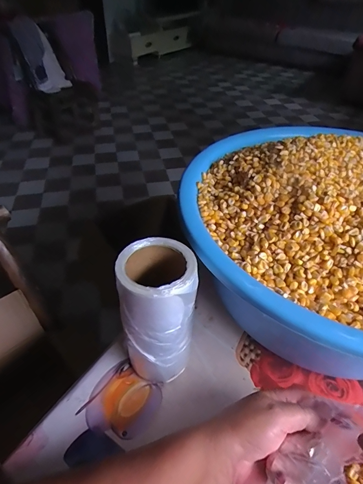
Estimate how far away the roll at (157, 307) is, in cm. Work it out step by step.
Opposite edges: (156, 237), (156, 382)
True size ≈ 16.8 cm
Apparent size = 382 - 237 = 145 px
Focal length ≈ 310 px
Depth = focal length · true size / apparent size = 310 · 16.8 / 145 = 35.9 cm
